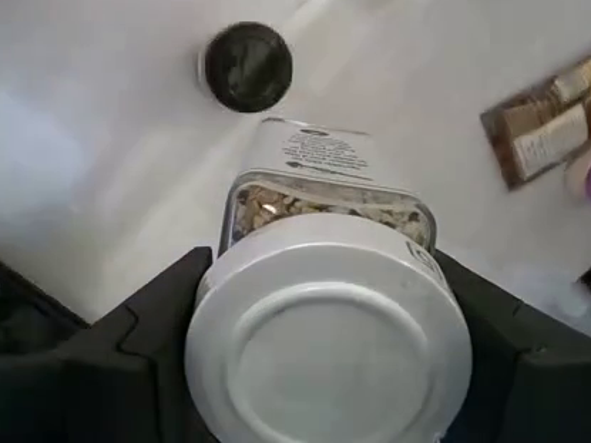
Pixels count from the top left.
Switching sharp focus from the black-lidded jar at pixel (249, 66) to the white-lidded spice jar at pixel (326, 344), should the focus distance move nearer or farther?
Nearer.

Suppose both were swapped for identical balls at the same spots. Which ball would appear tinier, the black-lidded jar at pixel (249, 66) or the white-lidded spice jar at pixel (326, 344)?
The black-lidded jar.

